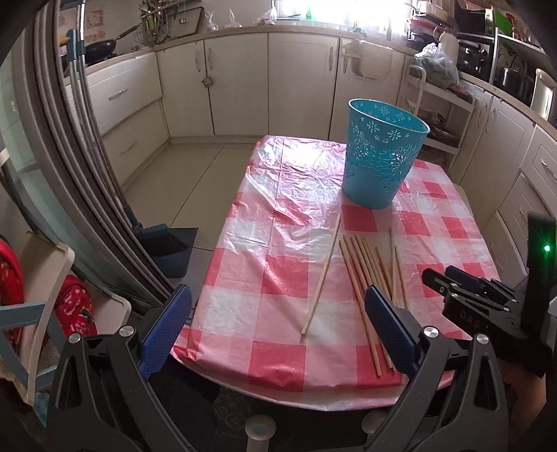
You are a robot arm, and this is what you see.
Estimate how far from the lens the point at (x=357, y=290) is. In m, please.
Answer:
~0.242 m
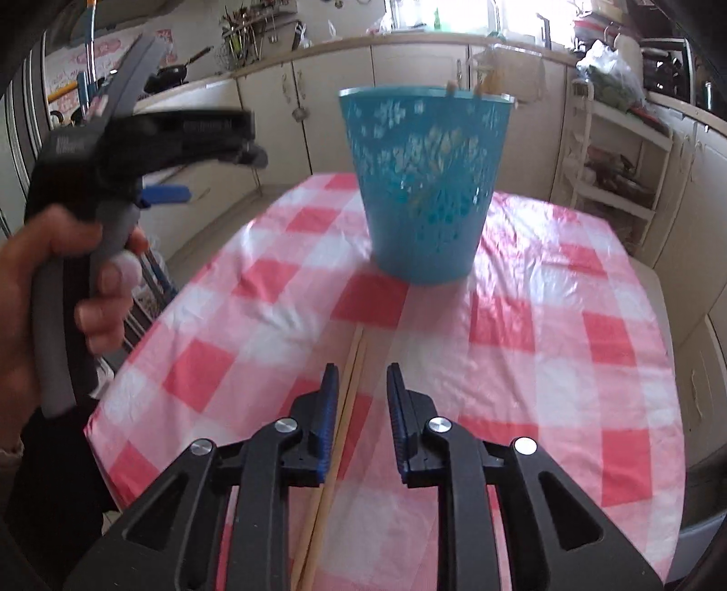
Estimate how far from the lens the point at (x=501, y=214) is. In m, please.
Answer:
~0.314 m
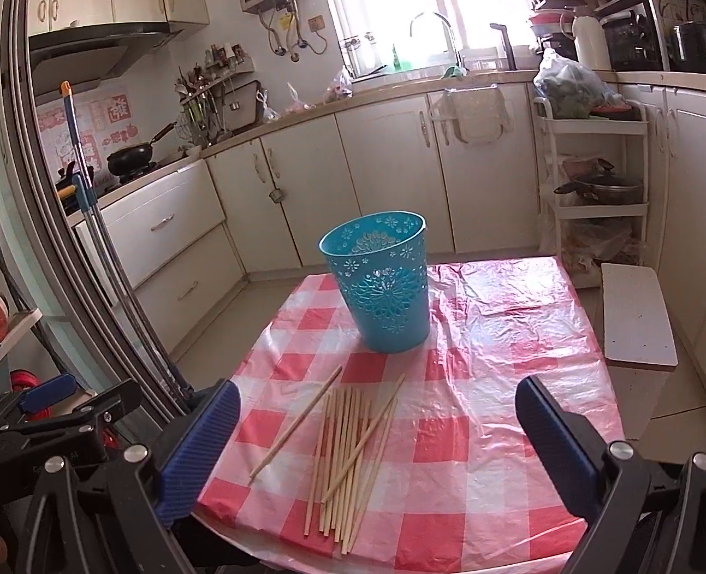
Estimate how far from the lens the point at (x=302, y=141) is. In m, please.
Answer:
~1.303 m
